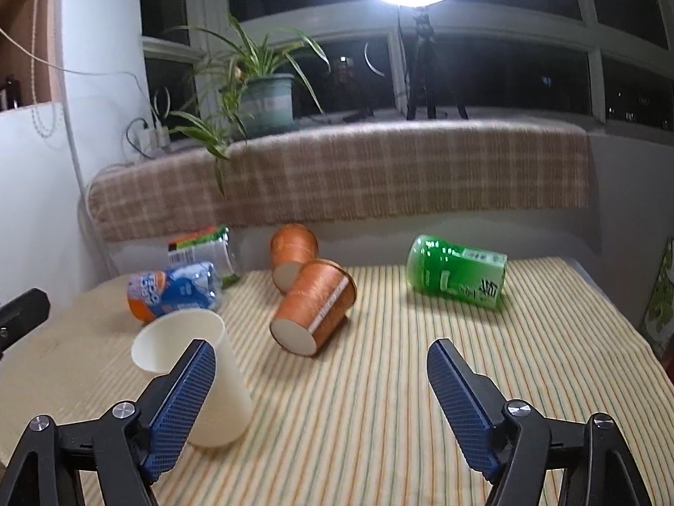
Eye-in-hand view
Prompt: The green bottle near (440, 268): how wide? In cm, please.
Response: 6.0 centimetres

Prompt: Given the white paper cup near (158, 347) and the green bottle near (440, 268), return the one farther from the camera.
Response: The green bottle

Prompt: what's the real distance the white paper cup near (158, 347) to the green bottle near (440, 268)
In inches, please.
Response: 11.8 inches

